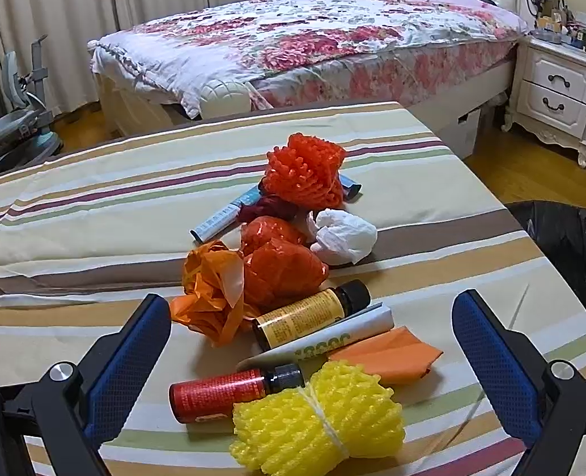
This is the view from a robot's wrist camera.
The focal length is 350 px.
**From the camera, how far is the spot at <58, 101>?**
213.5 cm

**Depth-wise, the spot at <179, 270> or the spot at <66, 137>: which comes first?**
The spot at <179, 270>

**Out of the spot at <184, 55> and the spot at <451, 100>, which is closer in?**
The spot at <184, 55>

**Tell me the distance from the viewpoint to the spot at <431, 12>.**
114.0 cm

